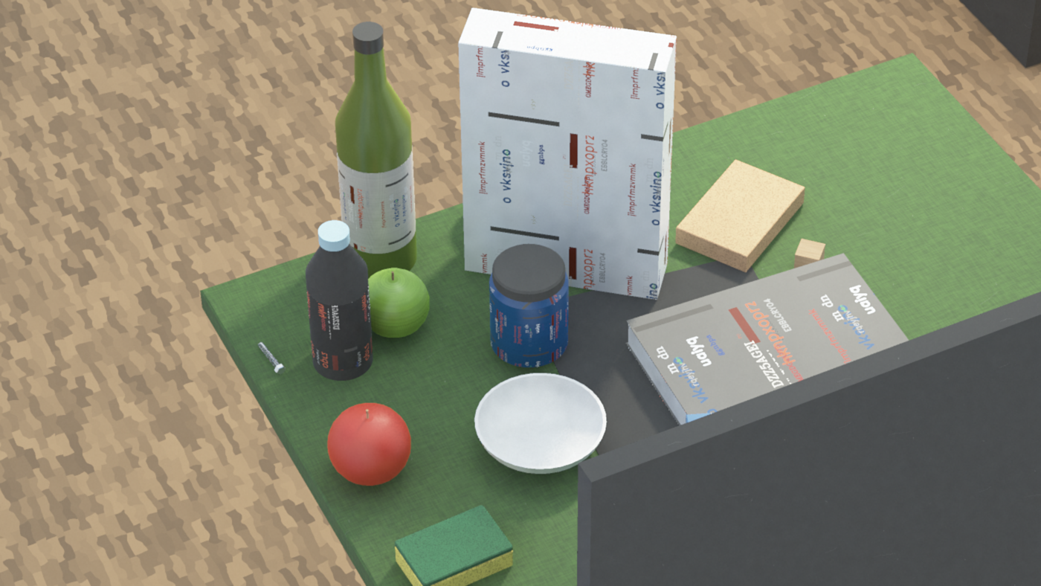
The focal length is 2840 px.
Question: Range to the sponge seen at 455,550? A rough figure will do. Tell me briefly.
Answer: 2.6 m from the camera.

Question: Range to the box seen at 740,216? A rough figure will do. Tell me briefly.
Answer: 3.0 m from the camera.

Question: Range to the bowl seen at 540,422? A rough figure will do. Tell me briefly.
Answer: 2.8 m from the camera.

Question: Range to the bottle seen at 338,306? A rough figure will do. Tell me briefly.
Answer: 2.8 m from the camera.

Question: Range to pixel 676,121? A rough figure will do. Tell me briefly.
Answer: 4.4 m from the camera.

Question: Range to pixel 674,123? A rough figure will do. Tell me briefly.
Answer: 4.4 m from the camera.

